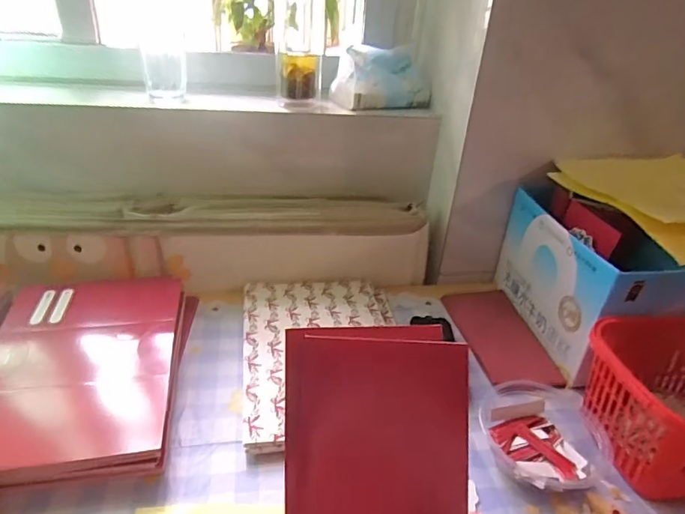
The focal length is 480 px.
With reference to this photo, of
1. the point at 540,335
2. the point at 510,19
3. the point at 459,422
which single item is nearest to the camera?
the point at 459,422

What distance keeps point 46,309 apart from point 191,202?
0.736ft

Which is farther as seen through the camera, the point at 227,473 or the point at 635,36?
the point at 635,36

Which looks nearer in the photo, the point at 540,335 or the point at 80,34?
the point at 540,335

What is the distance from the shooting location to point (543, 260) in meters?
0.59

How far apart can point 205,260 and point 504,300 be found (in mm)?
422

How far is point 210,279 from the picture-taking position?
0.66 m

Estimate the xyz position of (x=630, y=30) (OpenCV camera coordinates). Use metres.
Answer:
(0.338, -0.266, 0.558)

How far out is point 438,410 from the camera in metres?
0.25

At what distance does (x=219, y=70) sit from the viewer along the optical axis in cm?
79.8

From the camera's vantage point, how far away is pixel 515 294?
665mm

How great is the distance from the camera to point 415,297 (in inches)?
26.99

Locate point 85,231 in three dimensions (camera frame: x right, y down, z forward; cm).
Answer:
(-31.9, -3.1, 58.9)

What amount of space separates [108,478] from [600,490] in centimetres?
44.5

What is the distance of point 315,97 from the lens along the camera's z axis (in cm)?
69.2

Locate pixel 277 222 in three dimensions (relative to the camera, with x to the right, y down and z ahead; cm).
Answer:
(-9.2, -5.0, 67.6)

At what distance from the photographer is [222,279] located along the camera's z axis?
2.175 ft

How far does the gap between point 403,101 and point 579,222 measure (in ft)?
1.01

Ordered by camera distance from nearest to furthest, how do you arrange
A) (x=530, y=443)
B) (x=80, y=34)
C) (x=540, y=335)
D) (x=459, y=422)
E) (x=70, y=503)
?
(x=459, y=422) → (x=70, y=503) → (x=530, y=443) → (x=540, y=335) → (x=80, y=34)

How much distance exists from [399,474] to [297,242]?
1.520 ft

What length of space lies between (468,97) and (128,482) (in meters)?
0.55

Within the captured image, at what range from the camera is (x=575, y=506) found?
1.390 feet

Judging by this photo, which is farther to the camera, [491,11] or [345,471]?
[491,11]
